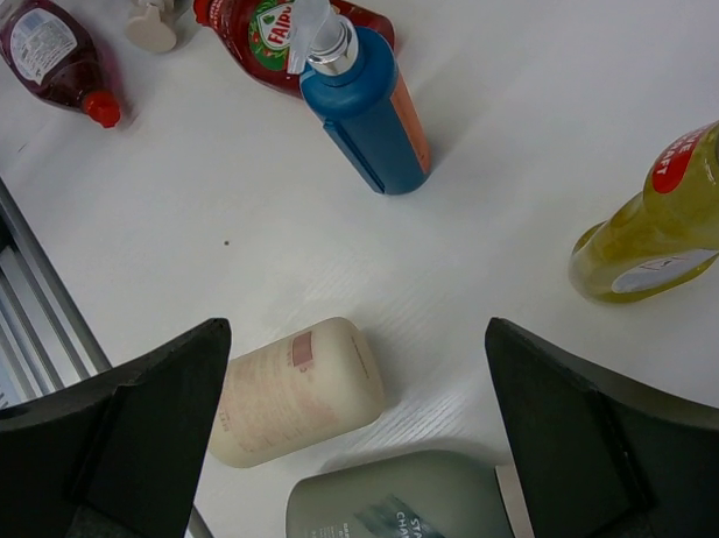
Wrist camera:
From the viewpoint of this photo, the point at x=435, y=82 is 38.1 centimeters away.
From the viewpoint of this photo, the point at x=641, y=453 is 6.8 centimeters away.
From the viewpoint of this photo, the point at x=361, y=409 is 28.8 centimeters away.
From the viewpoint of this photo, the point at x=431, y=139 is 37.2 centimeters away.
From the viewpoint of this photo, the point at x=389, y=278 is 36.0 centimeters away.
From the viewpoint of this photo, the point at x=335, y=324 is 30.8 centimeters away.
